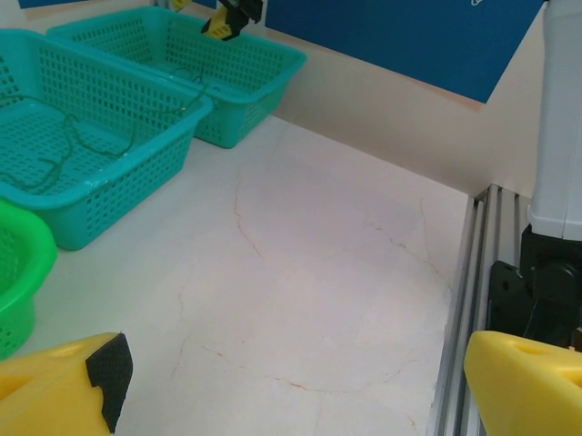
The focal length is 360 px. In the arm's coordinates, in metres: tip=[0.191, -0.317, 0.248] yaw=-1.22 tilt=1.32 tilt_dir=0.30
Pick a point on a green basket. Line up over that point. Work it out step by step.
Green basket: pixel (27, 242)
Spot straight below the gripper: below the image
Offset right in the image ~ -0.185 m
Offset up in the image ~ 0.146 m
Image right, in the arm's axes = (cos(yaw), sin(yaw)) = (cos(-1.22), sin(-1.22)) = (0.344, -0.939)
Image up, in the arm's axes = (-sin(yaw), cos(yaw)) = (0.939, 0.344)
Move = offset right * image right + offset up * image up = -0.185 * (0.344, -0.939) + 0.146 * (0.939, 0.344) = (0.073, 0.224) m
Goal = tip + move = (0.191, -0.317) + (0.073, 0.224) = (0.264, -0.093) m
Length of the move = sqrt(0.073**2 + 0.224**2) = 0.236 m
Lined up to begin with (within 0.02 m)? 0.236 >= 0.02, so no
